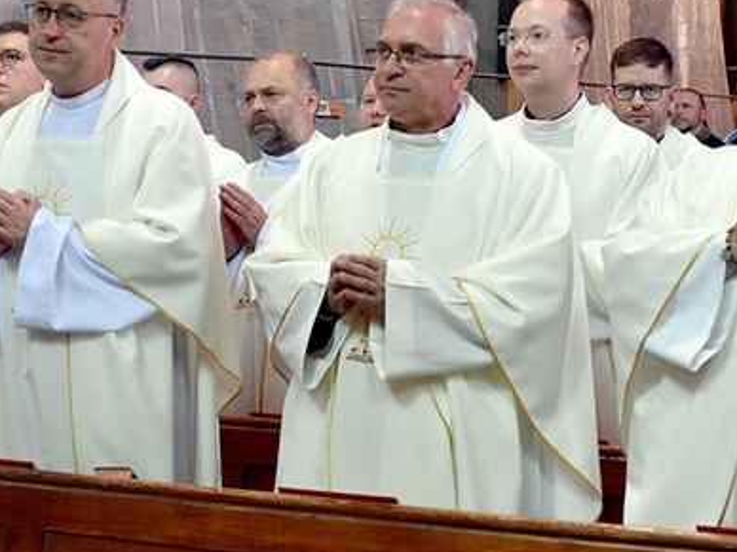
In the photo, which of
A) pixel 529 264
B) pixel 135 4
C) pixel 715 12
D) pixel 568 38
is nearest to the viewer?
pixel 529 264

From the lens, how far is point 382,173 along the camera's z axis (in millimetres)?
4368

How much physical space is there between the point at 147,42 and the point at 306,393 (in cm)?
508

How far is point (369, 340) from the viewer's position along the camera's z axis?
414 centimetres

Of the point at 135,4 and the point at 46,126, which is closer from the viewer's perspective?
the point at 46,126

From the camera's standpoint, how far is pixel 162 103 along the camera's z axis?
4541mm

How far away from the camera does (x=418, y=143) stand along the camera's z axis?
4.34 metres

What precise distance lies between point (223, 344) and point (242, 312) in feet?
4.66

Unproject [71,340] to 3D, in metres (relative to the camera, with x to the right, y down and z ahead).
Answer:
(-0.75, 0.16, 4.44)

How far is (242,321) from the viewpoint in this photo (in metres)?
5.99

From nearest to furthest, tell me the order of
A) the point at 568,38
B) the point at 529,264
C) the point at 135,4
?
the point at 529,264 → the point at 568,38 → the point at 135,4

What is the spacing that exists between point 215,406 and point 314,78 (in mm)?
2268

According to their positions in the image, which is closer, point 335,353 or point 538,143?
point 335,353

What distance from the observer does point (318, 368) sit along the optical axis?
4.19 metres

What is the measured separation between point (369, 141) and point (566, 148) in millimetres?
1433

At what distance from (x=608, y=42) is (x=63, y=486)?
11390 mm

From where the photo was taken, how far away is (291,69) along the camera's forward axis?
20.9 feet

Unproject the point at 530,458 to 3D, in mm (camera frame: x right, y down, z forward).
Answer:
(390, 438, 4220)

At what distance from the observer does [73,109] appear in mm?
4587

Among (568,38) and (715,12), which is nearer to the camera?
(568,38)

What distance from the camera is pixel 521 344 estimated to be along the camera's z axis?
4076 mm

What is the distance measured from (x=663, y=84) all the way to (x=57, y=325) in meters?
2.88

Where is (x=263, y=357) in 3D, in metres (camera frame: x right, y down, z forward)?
(-0.36, 0.28, 6.03)
